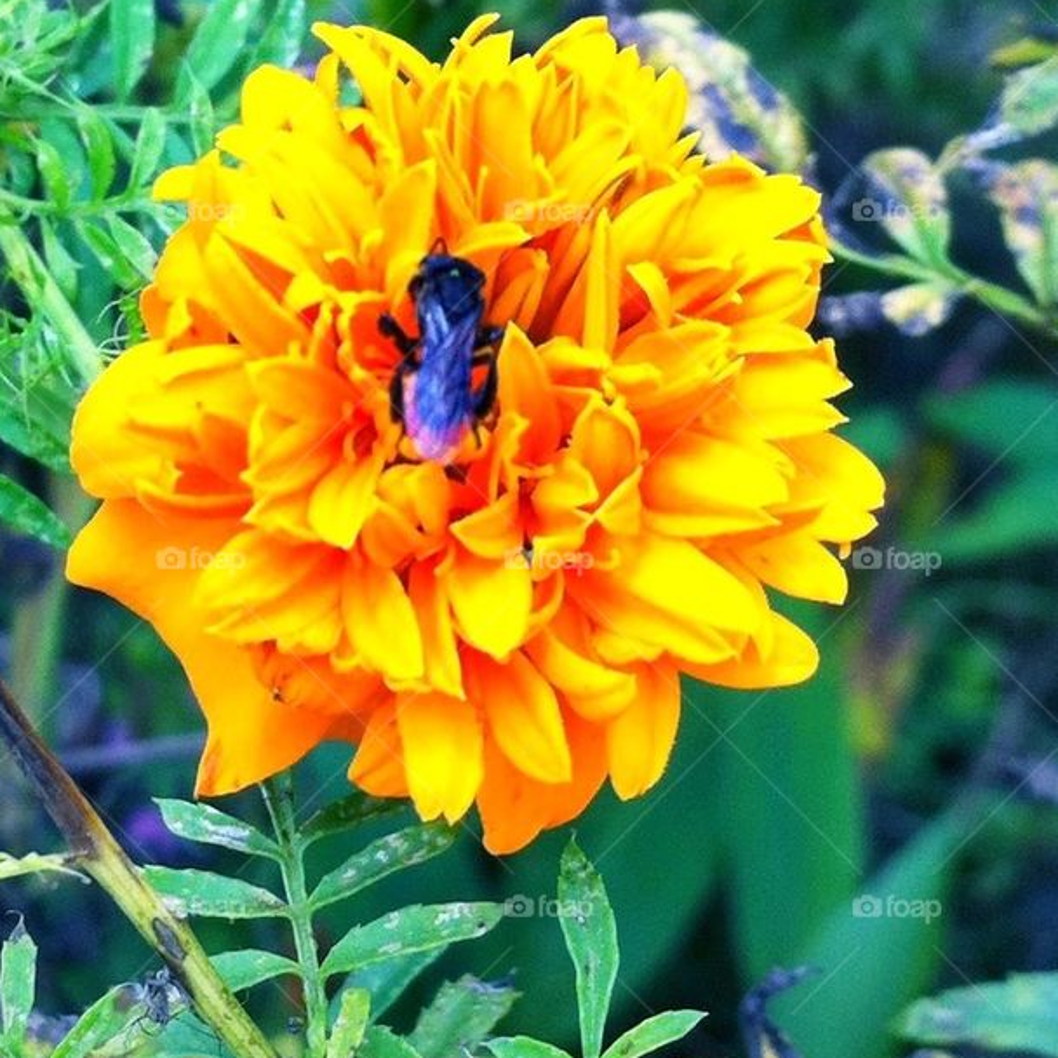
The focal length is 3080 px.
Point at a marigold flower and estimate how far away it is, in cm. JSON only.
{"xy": [512, 505], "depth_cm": 25.7}
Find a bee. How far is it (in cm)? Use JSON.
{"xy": [444, 355], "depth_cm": 26.0}
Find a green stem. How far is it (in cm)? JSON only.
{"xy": [298, 910], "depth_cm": 26.0}
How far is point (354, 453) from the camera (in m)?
0.26
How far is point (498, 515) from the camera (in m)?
0.26
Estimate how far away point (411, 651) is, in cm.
24.9
